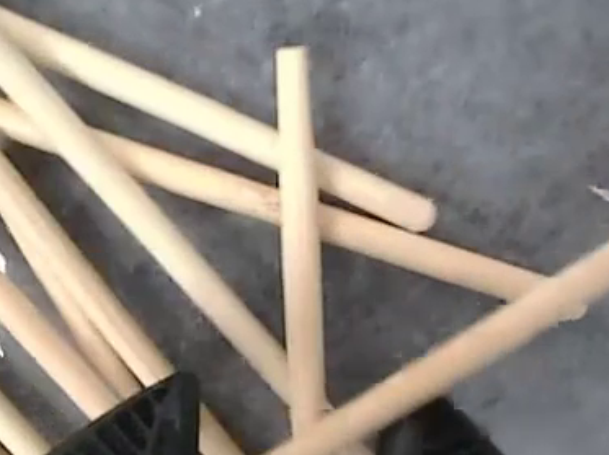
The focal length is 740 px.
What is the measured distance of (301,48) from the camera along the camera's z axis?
124 millimetres

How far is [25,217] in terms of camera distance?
0.126 metres

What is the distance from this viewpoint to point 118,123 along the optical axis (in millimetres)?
131

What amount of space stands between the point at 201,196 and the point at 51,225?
2.7 cm

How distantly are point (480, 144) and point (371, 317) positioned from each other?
0.118 ft

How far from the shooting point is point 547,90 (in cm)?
12.6

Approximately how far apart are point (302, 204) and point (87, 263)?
0.040m

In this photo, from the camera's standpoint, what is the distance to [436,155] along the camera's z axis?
0.422ft

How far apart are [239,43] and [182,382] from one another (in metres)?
0.058

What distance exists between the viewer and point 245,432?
0.145 metres

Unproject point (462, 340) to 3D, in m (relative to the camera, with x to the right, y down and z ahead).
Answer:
(0.027, 0.020, 0.131)

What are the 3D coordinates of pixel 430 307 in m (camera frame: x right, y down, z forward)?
(0.023, 0.015, 0.137)

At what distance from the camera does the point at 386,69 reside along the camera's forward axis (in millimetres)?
126

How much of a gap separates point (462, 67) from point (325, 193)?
0.030 metres

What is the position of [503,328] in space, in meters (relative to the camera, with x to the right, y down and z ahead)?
(0.034, 0.017, 0.130)

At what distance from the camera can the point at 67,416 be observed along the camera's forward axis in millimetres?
143

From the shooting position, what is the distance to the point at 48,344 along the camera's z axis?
0.131 meters

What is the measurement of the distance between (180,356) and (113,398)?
1.5 centimetres
